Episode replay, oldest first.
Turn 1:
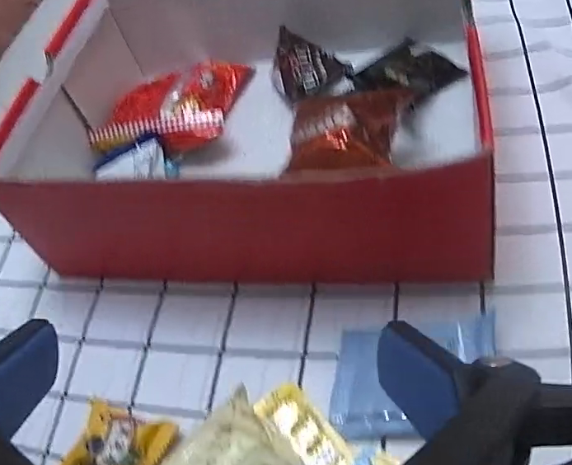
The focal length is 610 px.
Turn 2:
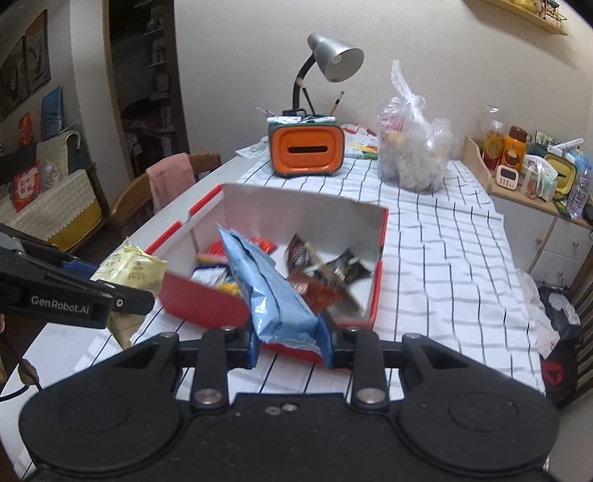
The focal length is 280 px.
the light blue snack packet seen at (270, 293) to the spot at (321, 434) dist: 3 inches
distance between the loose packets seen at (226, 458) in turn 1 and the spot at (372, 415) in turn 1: 3 inches
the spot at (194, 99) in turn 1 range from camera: 16 inches
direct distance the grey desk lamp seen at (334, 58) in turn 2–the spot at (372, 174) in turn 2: 13 inches
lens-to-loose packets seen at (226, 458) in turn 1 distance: 10 inches
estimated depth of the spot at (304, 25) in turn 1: 17 inches
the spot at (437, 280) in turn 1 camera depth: 13 inches
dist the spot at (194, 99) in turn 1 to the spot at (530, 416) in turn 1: 14 inches
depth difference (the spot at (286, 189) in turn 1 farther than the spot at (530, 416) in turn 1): 7 inches
